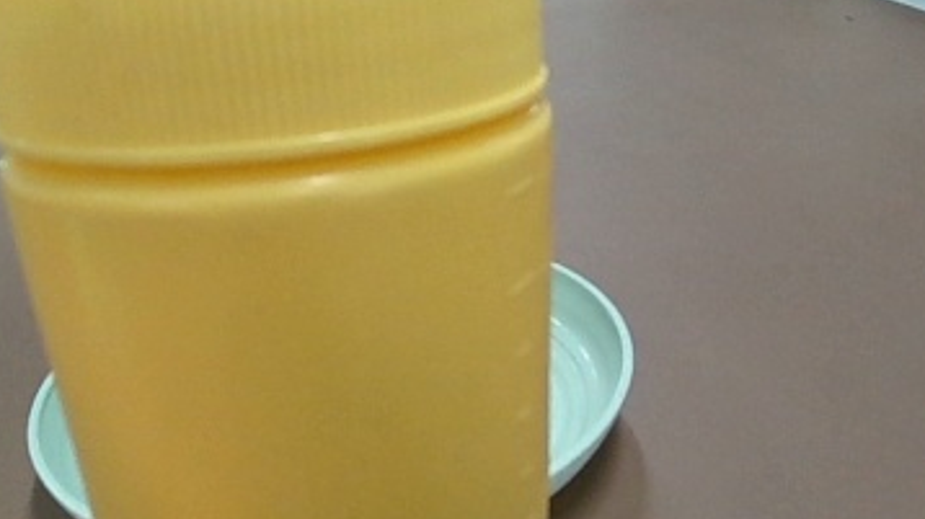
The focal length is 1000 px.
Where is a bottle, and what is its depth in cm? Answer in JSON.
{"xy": [282, 318], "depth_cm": 8.0}
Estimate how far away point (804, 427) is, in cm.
32.4
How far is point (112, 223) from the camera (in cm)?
7.8
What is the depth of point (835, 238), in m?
0.446
